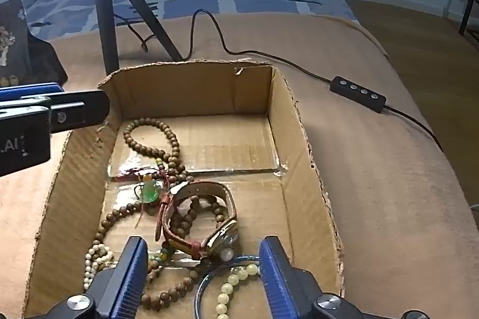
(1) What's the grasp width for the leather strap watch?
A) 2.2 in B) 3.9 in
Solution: A)
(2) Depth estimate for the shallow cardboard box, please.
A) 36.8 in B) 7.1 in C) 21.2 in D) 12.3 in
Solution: D)
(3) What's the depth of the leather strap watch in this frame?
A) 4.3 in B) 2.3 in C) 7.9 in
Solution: C)
